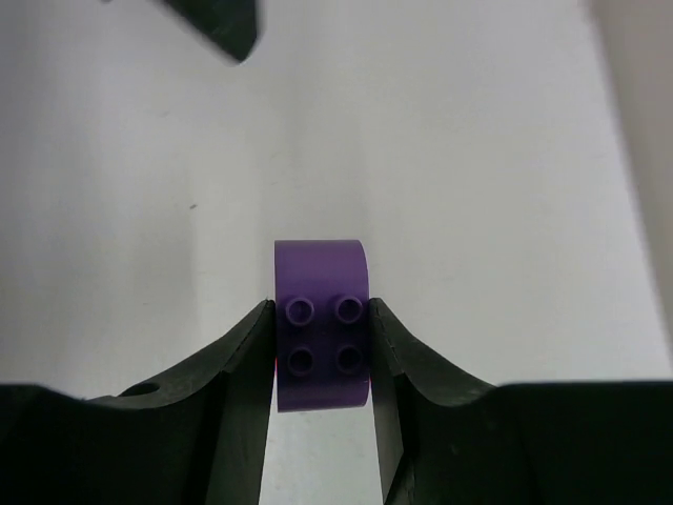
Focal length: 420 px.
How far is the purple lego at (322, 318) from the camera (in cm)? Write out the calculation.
True span ≈ 5.6 cm
Endpoints: (321, 241), (324, 407)
Apparent span = sqrt((324 - 321)^2 + (407 - 241)^2) = 166 px
Distance = focal length * true span / apparent span = 420 * 5.6 / 166 = 14.2 cm
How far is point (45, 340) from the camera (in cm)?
25.2
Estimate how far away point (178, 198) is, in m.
0.305
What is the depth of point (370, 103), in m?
0.404
